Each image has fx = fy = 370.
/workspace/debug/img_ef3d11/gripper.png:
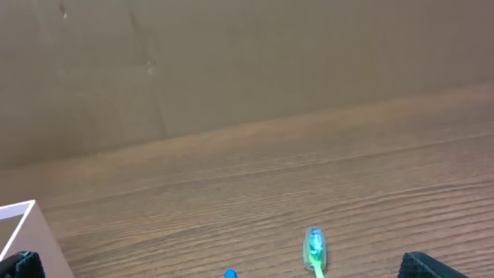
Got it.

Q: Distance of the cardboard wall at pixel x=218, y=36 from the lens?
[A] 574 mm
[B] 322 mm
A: [A]
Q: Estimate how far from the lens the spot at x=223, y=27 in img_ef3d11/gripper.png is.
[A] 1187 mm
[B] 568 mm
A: [B]
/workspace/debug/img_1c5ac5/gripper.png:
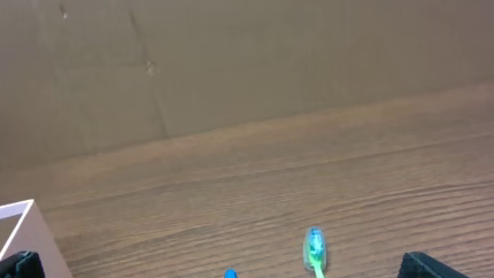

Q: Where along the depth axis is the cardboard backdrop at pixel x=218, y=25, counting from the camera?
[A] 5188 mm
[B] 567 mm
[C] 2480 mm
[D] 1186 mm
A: [B]
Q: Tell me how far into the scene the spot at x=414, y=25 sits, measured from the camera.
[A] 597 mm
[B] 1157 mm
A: [A]
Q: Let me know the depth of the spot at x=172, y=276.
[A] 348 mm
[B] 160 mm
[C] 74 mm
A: [A]
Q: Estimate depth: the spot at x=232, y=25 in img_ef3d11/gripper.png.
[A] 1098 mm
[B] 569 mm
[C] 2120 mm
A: [B]
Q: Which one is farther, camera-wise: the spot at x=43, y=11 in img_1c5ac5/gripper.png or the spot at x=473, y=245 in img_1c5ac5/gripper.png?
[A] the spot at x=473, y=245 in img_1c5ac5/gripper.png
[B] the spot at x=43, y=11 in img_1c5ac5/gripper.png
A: [B]
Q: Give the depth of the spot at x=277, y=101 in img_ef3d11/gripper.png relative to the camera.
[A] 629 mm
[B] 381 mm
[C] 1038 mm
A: [A]
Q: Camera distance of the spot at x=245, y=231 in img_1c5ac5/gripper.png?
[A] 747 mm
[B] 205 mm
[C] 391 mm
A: [C]
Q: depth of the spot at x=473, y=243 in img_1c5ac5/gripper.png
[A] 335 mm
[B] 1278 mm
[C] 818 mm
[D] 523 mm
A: [A]
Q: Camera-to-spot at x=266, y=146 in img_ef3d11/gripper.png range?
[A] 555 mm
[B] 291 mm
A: [A]
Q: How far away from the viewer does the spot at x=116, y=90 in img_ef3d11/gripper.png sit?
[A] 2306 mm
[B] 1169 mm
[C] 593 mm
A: [C]
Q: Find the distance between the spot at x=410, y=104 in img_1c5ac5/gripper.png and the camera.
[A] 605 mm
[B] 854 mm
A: [A]
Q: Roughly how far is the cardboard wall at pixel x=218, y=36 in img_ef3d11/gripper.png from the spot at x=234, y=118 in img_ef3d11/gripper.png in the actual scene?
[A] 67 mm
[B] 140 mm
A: [B]
